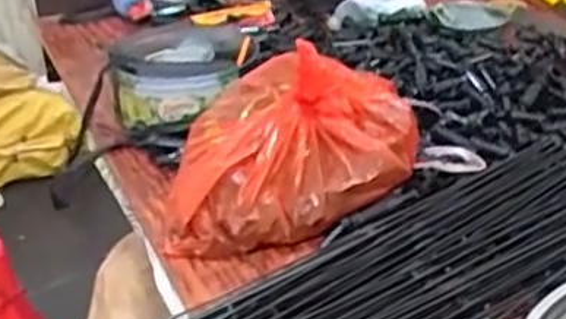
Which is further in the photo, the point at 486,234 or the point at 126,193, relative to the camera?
the point at 126,193

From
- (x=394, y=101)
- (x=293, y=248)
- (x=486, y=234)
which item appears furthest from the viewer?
(x=394, y=101)

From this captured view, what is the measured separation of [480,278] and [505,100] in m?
0.39

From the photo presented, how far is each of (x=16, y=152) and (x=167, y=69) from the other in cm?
153.1

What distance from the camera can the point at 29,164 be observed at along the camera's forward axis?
96.72 inches

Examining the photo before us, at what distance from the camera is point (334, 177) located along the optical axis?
78.5cm

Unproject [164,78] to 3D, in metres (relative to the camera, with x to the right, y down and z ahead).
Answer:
(-0.144, -0.100, 1.020)

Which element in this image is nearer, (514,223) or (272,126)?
(514,223)

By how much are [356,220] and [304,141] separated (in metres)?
0.10

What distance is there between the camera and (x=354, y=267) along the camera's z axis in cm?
69.6

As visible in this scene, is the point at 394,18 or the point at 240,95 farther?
the point at 394,18

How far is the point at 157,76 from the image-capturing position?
101.7 cm

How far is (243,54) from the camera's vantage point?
1082mm

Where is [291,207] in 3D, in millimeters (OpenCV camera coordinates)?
(9, 45, 781)

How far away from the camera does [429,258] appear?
2.274ft

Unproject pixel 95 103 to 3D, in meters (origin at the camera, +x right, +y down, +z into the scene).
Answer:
(-0.232, -0.071, 1.052)

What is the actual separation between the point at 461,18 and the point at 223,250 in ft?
2.50

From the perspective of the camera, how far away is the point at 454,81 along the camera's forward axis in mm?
1012

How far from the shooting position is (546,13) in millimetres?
1350

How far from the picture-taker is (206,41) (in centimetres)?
115.1

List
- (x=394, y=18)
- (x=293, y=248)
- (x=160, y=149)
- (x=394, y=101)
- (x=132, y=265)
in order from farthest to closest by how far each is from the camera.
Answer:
1. (x=394, y=18)
2. (x=132, y=265)
3. (x=160, y=149)
4. (x=394, y=101)
5. (x=293, y=248)

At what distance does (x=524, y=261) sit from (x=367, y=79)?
29.0cm

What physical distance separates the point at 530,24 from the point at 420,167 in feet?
1.98
